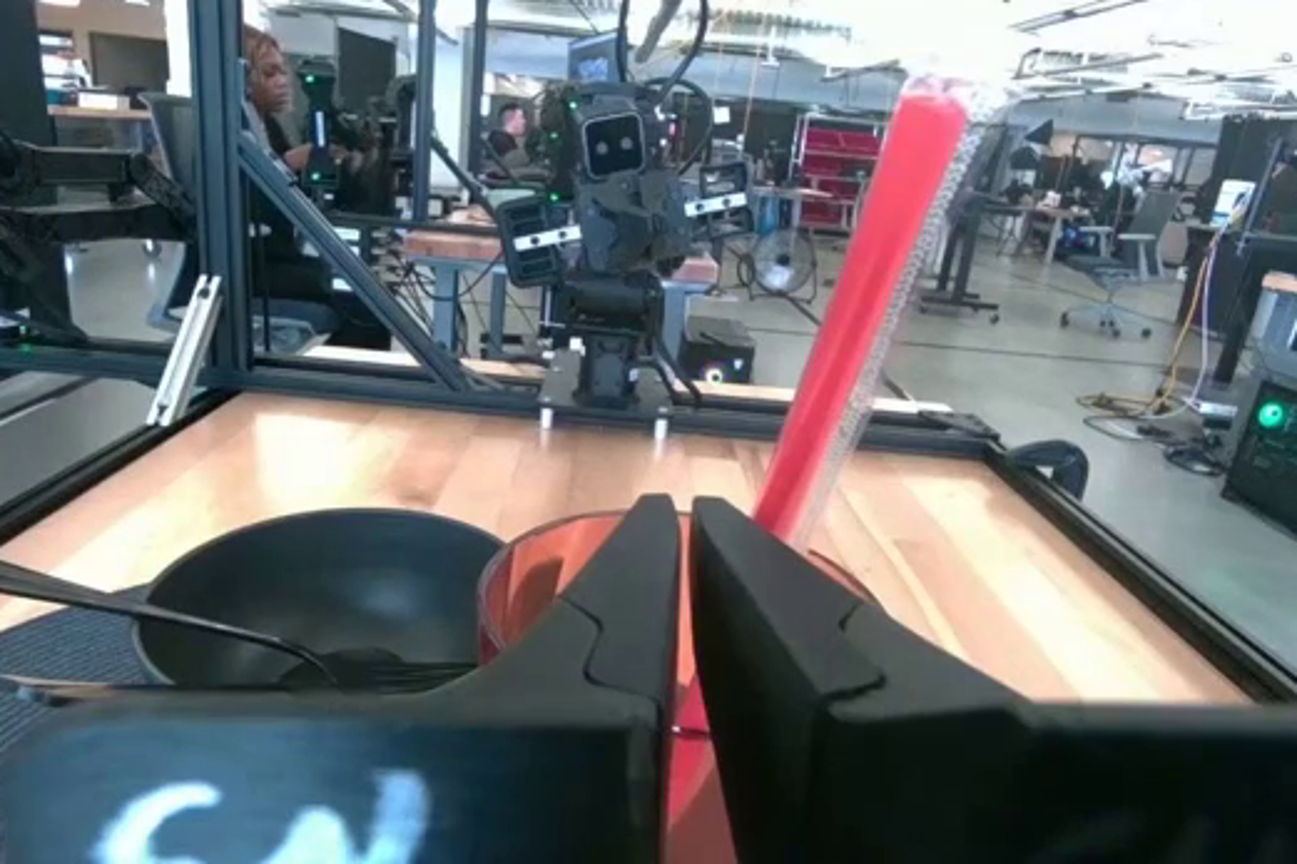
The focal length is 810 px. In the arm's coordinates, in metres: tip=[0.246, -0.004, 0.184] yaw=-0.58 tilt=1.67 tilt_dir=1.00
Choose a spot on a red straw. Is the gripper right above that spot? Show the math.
Red straw: at (867, 292)
Going straight down, the gripper lands: below the picture
Offset right in the picture ~ 0.013 m
Offset up in the picture ~ -0.019 m (measured parallel to the ground, though from here the point appears above the landing spot)
Picture right, in the arm's axes = (cos(yaw), sin(yaw)) = (cos(-0.58), sin(-0.58)) = (0.836, -0.548)
Picture up, in the arm's axes = (-sin(yaw), cos(yaw)) = (0.548, 0.836)
Move = offset right * picture right + offset up * picture up = 0.013 * (0.836, -0.548) + (-0.019) * (0.548, 0.836) = (0.000, -0.023) m
New position = tip + move = (0.246, -0.004) + (0.000, -0.023) = (0.246, -0.027) m
Distance to move = sqrt(0.000**2 + (-0.023)**2) = 0.023 m
Lined up (within 0.02 m)? 0.023 >= 0.02, so no
